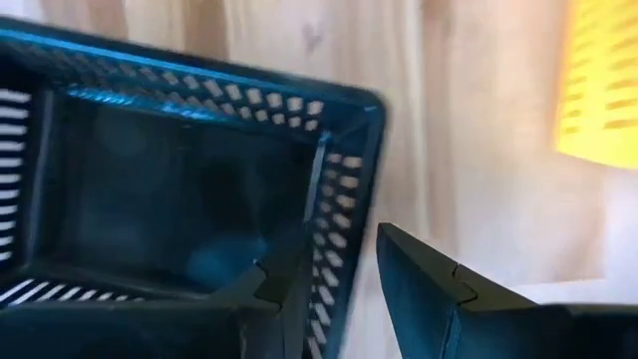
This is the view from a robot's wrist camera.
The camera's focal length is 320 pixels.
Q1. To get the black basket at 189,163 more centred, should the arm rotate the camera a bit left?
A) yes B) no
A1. A

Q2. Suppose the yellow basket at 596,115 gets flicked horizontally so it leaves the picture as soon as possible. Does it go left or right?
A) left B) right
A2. B

